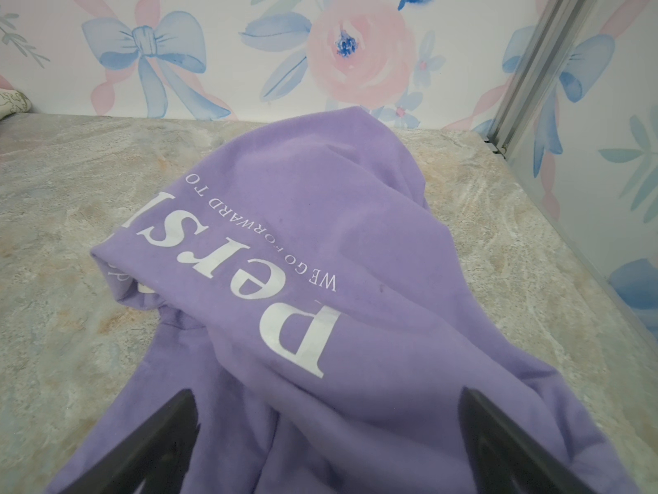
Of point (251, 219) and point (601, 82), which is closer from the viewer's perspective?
point (251, 219)

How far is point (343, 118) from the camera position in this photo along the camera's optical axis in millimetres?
251

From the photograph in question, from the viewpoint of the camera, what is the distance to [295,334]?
12.9 cm

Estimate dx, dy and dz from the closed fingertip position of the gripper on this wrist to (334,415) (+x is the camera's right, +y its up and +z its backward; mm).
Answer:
(3, -19, -28)

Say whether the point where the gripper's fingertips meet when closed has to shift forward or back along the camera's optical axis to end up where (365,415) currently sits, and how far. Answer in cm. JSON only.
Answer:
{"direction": "forward", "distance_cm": 3.0}

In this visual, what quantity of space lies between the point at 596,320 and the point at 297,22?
1.370ft

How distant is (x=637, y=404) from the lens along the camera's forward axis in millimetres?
174

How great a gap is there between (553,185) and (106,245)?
0.477m

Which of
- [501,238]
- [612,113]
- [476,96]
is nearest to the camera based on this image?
[501,238]

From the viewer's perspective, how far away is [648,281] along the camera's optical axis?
0.867 ft

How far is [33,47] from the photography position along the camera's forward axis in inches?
13.51

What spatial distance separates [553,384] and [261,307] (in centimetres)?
15.6

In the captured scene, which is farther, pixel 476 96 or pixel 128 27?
pixel 476 96

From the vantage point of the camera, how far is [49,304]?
0.194 meters

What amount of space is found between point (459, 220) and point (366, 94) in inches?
9.15

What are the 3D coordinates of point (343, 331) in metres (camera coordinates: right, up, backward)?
(0.007, -0.038, -0.133)

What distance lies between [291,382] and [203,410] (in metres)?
0.053

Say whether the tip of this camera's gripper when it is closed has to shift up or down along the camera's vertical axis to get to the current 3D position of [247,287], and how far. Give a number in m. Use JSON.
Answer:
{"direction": "up", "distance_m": 0.031}

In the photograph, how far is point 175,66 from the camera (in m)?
0.366

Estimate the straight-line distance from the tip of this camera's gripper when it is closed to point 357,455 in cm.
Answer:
3.7

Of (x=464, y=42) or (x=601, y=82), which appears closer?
(x=601, y=82)

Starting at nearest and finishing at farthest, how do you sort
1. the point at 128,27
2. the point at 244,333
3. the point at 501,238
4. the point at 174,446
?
the point at 174,446, the point at 244,333, the point at 501,238, the point at 128,27

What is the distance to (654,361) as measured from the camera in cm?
19.3

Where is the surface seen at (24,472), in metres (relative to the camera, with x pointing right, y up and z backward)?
(-0.151, -0.105, -0.136)

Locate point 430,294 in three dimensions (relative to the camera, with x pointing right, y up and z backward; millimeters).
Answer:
(69, -30, -189)

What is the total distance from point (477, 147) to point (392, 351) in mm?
343

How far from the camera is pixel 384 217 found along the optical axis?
191mm
